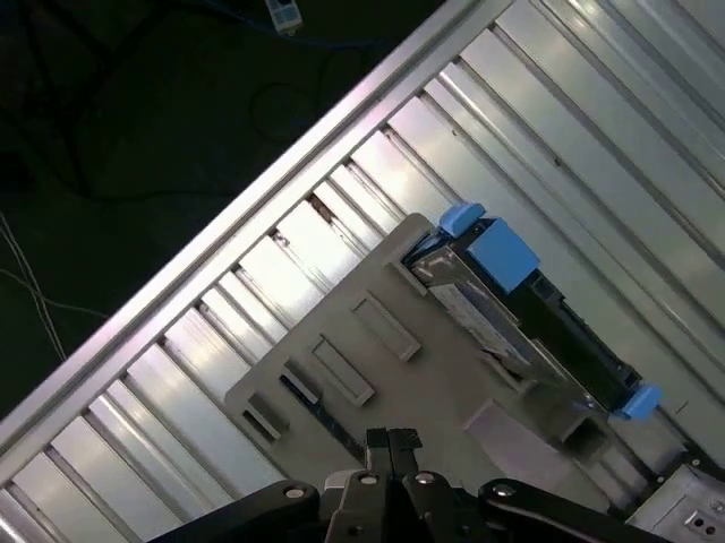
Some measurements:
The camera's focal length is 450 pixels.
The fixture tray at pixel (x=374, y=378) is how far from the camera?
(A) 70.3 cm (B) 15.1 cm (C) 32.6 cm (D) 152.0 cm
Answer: (C) 32.6 cm
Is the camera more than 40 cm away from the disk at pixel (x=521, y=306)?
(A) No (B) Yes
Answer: (A) No
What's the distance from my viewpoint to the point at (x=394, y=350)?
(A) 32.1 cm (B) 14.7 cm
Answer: (A) 32.1 cm
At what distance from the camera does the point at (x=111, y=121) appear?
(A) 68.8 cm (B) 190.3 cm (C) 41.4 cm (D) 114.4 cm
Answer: (D) 114.4 cm
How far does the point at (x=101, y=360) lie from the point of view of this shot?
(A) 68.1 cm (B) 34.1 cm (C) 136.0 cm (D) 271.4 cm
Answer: (B) 34.1 cm
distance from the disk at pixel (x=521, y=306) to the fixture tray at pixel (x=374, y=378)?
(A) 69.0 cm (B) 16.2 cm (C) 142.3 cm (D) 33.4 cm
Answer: (B) 16.2 cm
